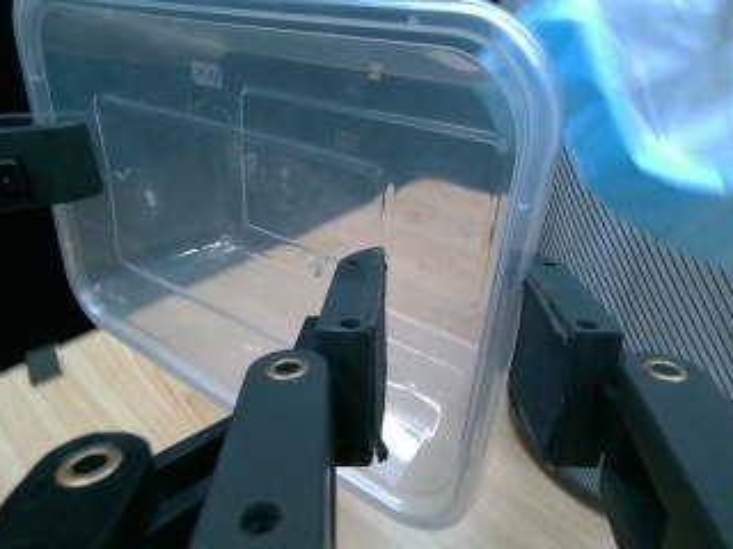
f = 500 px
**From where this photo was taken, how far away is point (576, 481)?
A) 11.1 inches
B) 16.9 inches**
A

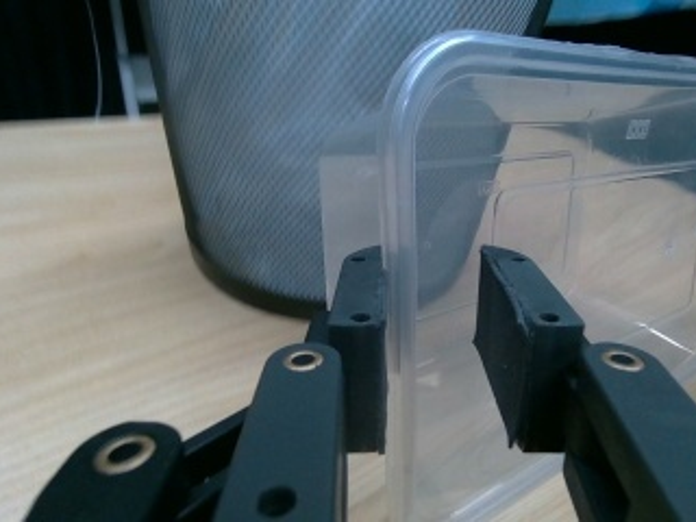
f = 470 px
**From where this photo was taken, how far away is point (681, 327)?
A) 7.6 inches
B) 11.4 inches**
A

